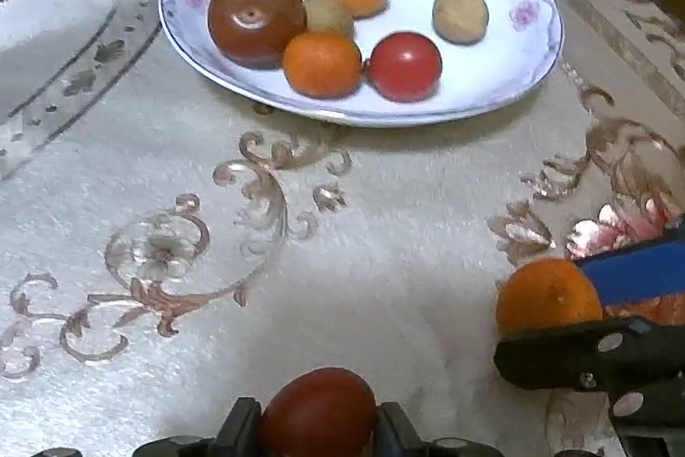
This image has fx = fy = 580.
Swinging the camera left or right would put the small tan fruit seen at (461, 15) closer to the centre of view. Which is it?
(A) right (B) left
(A)
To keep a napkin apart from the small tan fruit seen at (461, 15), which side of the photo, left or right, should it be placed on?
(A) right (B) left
(B)
